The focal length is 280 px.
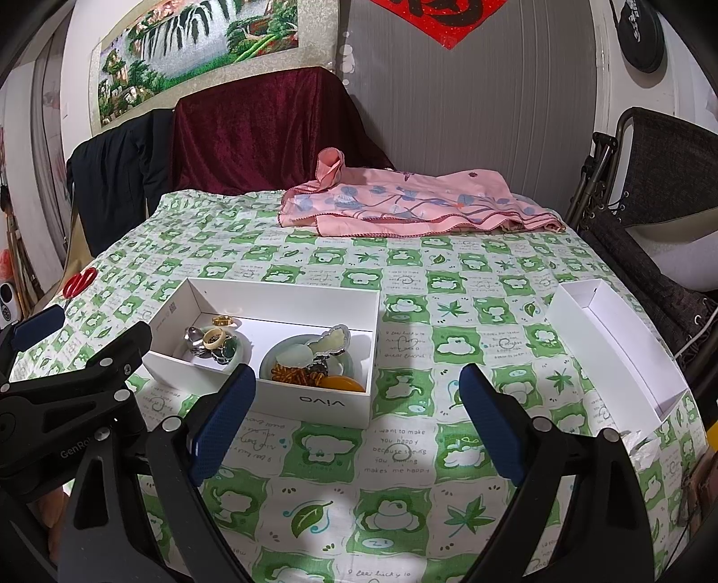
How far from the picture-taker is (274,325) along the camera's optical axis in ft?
0.801

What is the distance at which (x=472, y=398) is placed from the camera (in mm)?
88

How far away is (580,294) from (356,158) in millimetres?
601

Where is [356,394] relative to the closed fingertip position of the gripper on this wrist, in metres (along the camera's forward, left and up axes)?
(0.012, 0.001, -0.017)

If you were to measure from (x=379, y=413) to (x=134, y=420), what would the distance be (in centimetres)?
14.9

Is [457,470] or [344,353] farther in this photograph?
[344,353]

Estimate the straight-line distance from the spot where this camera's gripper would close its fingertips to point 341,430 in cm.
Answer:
6.5

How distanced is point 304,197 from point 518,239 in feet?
1.257

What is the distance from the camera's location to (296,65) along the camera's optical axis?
1.721 feet

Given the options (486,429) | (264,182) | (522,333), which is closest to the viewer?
(486,429)

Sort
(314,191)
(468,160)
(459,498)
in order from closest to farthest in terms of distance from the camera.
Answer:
(459,498), (314,191), (468,160)

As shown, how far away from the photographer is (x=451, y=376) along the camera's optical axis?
0.198m

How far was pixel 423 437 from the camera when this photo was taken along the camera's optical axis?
0.523 ft

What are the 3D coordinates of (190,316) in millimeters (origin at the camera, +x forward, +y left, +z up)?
(235, 164, -21)

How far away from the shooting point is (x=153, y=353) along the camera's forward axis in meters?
0.155

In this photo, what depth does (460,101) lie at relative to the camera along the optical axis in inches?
22.17

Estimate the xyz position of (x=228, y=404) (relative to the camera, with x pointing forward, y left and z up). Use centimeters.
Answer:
(7.4, 4.0, -3.4)

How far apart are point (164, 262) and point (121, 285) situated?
0.079 m

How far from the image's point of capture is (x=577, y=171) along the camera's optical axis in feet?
1.895

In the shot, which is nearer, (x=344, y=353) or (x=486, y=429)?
(x=486, y=429)

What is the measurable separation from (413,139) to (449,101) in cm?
15.5

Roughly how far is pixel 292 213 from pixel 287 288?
0.791 ft

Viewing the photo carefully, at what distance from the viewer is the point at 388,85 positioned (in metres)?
0.571

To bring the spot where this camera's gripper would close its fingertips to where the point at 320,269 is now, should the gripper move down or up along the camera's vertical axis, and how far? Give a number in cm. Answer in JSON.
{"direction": "up", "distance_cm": 6.7}

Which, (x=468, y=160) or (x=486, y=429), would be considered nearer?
(x=486, y=429)

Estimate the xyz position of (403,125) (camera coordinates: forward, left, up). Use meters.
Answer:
(0.633, -0.123, 0.454)

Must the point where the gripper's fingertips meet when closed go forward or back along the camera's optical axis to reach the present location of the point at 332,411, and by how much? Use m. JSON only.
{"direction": "forward", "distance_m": 0.027}
